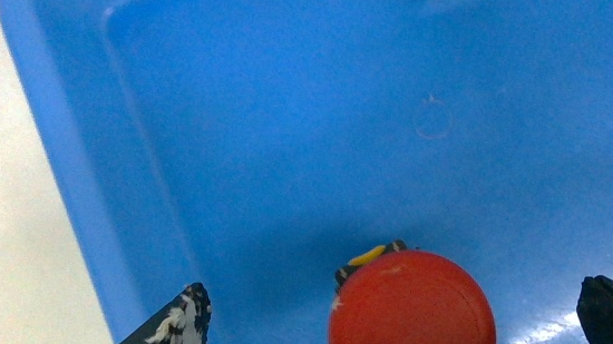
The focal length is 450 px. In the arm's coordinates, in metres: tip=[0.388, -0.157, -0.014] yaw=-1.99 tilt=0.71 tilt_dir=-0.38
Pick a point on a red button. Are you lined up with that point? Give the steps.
Red button: at (412, 337)
Spot straight below the gripper: (397, 294)
Offset right in the image ≈ 0.003 m
Offset up in the image ≈ -0.010 m
Image right, in the arm's axes = (cos(yaw), sin(yaw)) = (cos(-1.99), sin(-1.99)) = (-0.407, -0.913)
Image up, in the arm's axes = (-sin(yaw), cos(yaw)) = (0.913, -0.407)
Move = offset right × image right + offset up × image up = 0.003 × (-0.407, -0.913) + (-0.010) × (0.913, -0.407) = (-0.010, 0.001) m
Goal = tip + move = (0.388, -0.157) + (-0.010, 0.001) = (0.378, -0.156) m
Length of the move = √((-0.010)² + 0.001²) = 0.010 m
Lined up (within 0.02 m)? 0.010 < 0.02, so yes
